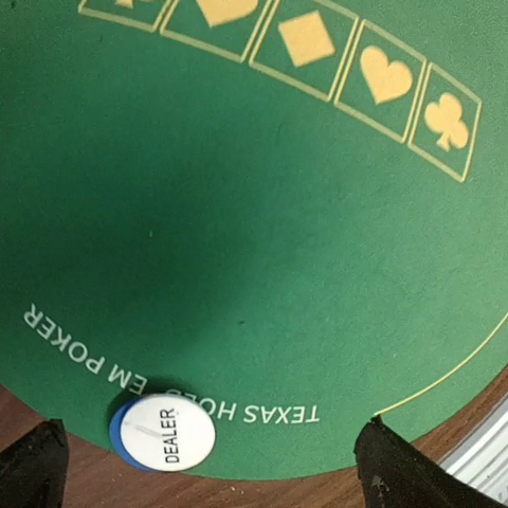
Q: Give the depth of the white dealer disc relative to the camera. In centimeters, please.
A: Roughly 16.5 cm.
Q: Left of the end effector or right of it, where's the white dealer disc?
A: Left.
